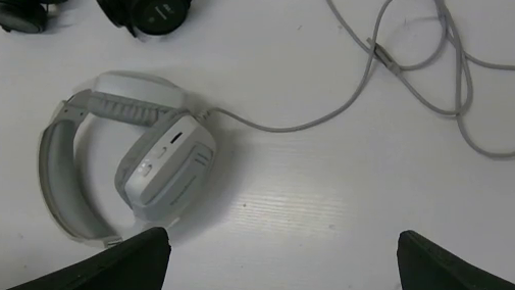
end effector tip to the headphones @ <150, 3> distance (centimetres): 40.7
